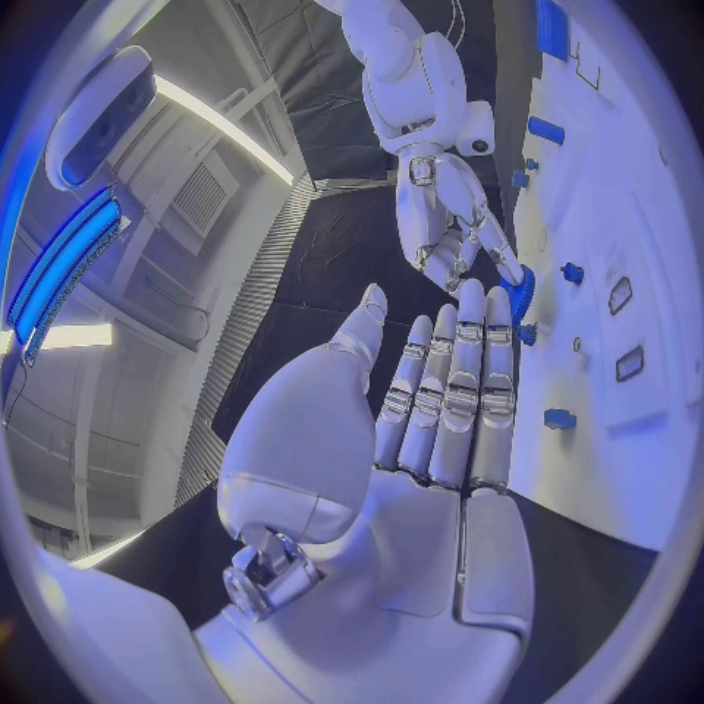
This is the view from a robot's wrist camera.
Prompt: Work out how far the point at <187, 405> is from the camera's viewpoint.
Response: 126.7 cm

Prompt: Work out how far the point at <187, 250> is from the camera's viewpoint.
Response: 140.1 cm

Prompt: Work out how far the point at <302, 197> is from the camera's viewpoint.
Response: 147.1 cm

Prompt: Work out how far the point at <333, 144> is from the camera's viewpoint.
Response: 98.8 cm

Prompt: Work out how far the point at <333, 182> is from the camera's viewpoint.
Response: 130.6 cm

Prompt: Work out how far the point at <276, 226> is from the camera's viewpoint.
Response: 151.0 cm

